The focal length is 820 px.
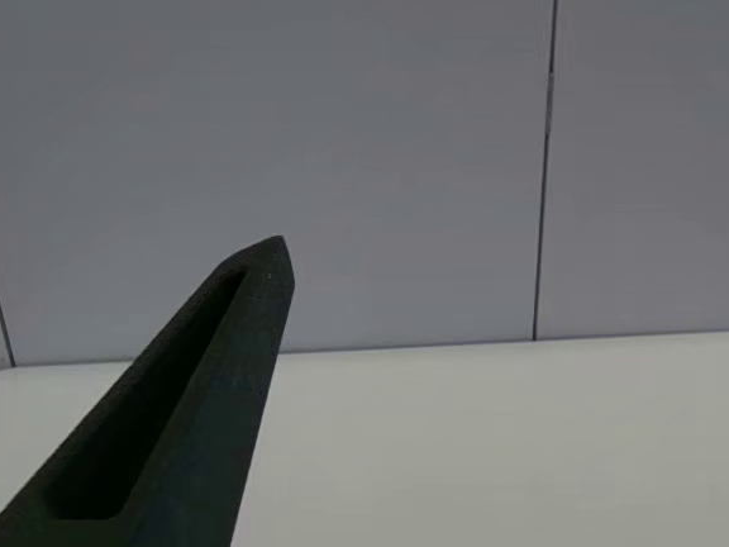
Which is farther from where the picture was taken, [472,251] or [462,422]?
[472,251]

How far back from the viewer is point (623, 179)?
24.80 inches

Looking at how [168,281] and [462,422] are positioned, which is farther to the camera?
[168,281]

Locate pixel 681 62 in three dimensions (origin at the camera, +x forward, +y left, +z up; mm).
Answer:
(589, -240, 162)

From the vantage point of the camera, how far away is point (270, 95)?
0.606 m

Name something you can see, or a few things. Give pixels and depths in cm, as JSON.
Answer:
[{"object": "wall panels", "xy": [547, 82], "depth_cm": 59.8}]

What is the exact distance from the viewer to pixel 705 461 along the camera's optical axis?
0.521 meters

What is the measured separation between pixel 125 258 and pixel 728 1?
48.8cm

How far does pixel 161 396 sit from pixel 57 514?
0.060 feet

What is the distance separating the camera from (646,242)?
2.144 ft

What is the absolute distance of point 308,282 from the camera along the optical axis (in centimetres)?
66.8

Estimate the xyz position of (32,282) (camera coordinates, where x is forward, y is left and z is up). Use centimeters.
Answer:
(66.7, 23.7, -0.8)

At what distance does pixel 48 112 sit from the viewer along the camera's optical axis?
613 mm

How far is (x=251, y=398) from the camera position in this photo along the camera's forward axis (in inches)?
4.22

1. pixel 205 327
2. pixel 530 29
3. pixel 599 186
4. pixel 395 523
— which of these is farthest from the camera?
pixel 599 186

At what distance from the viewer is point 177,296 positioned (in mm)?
672

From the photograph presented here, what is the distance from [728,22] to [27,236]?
53.8cm

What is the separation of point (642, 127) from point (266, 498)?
1.257 ft
